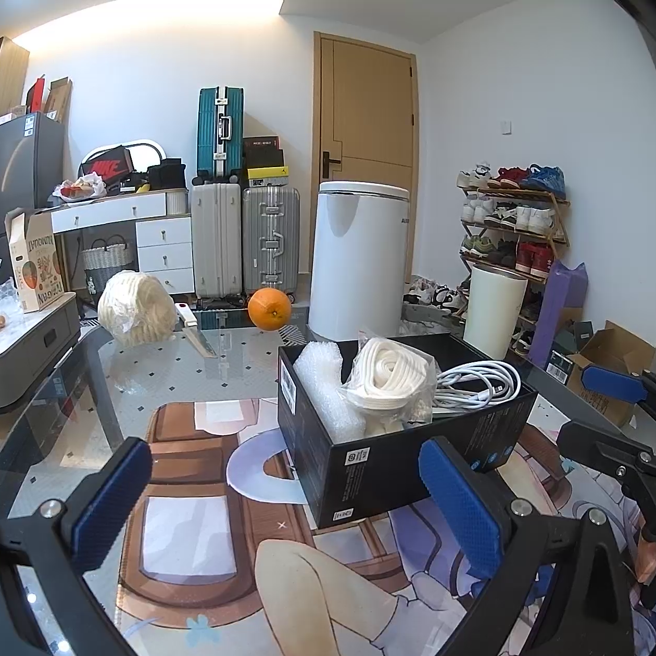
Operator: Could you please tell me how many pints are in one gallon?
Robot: There are eight pints in one gallon.
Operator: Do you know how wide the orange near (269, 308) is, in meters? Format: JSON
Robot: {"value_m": 0.064}
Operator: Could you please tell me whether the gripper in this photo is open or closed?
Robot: It appears to be open.
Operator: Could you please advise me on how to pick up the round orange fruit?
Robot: Grip it gently around its sides.
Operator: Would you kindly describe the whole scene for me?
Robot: The photo shows a room with a glass table in front, partly covered by a cartoon-illustrated mat, with an open black box of cables and packing material on it. Behind the table are a tall white cylindrical bin, stacked suitcases, a white desk with drawers and a wooden door. A rack full of shoes stands against the wall on the right, and black gripper parts with blue pads show at the lower edges.
